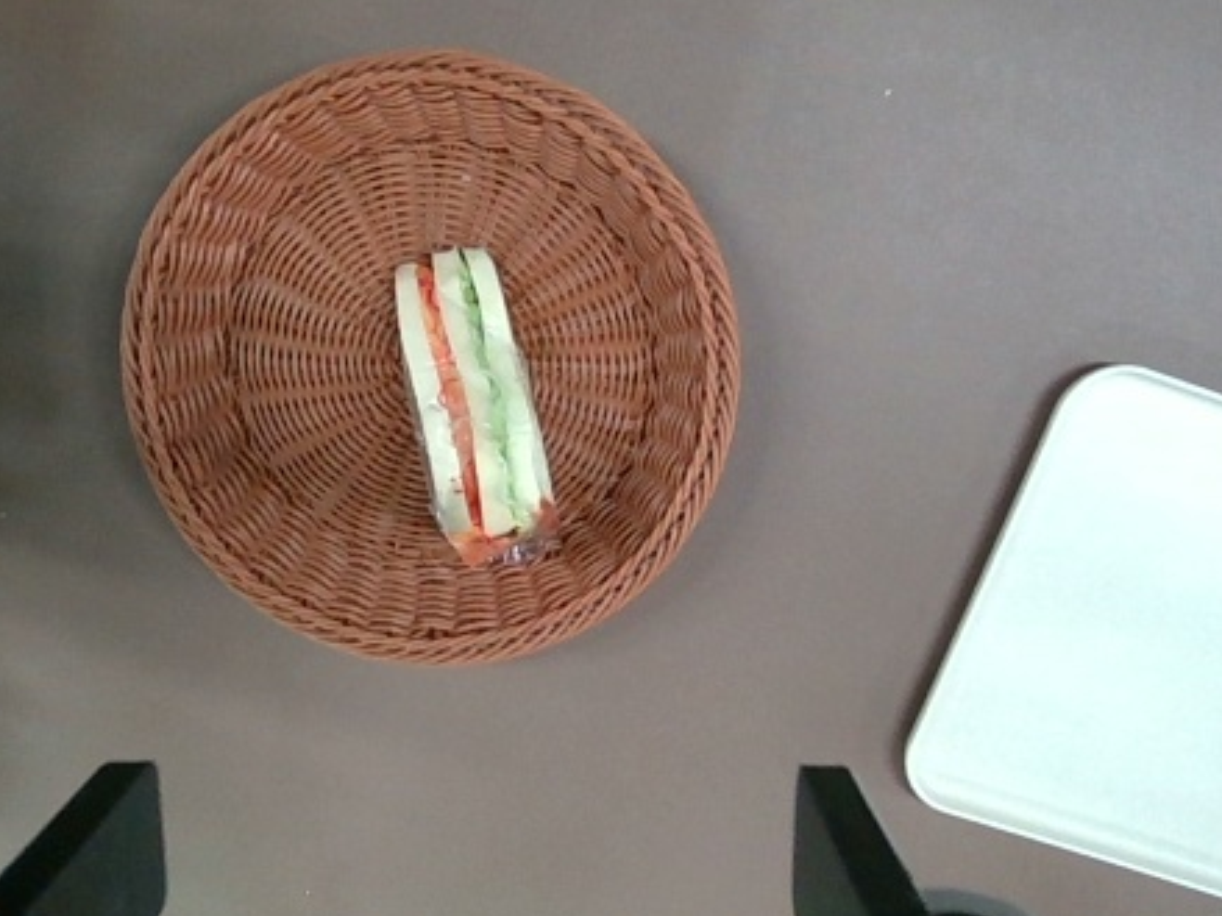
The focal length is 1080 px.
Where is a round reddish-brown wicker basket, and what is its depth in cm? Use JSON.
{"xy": [254, 310], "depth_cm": 54.9}
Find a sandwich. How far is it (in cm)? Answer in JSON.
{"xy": [471, 410], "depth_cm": 47.2}
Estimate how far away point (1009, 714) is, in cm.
59.7
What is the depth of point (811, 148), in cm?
53.3
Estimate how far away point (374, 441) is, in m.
0.561
